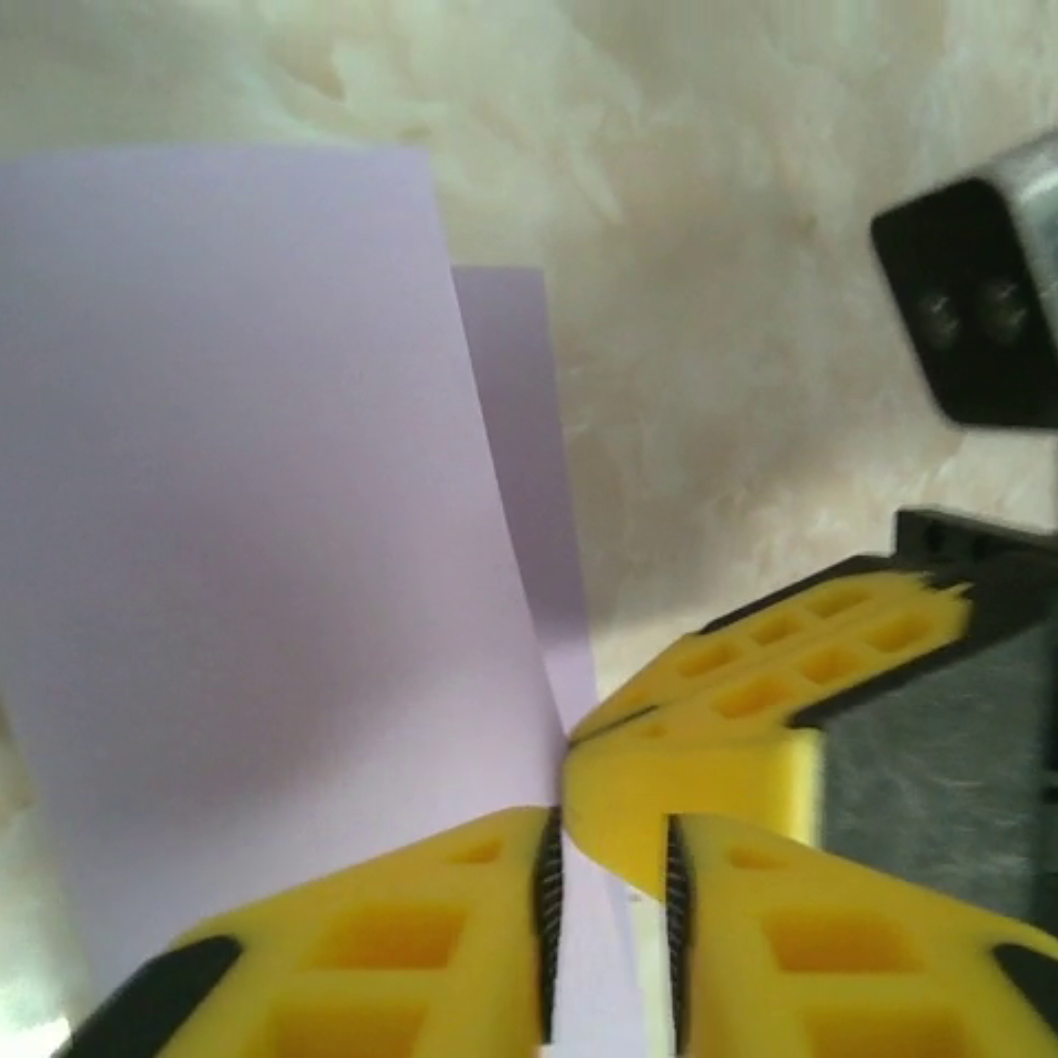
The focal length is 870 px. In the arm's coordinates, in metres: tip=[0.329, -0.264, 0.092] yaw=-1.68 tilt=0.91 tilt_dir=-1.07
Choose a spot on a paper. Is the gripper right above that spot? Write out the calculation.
Paper: at (199, 413)
Going straight down, the gripper lands at: (282, 738)
Gap right in the picture ≈ -0.015 m
Gap up in the picture ≈ 0.054 m
Picture right, in the arm's axes = (cos(yaw), sin(yaw)) = (cos(-1.68), sin(-1.68)) = (-0.109, -0.994)
Picture up, in the arm's axes = (-sin(yaw), cos(yaw)) = (0.994, -0.109)
Move = gap right * picture right + gap up * picture up = -0.015 * (-0.109, -0.994) + 0.054 * (0.994, -0.109) = (0.055, 0.009) m
Target = tip + move = (0.329, -0.264) + (0.055, 0.009) = (0.384, -0.255) m
Length of the move = sqrt(0.055^2 + 0.009^2) = 0.056 m
Lined up (within 0.02 m)? 0.056 >= 0.02, so no
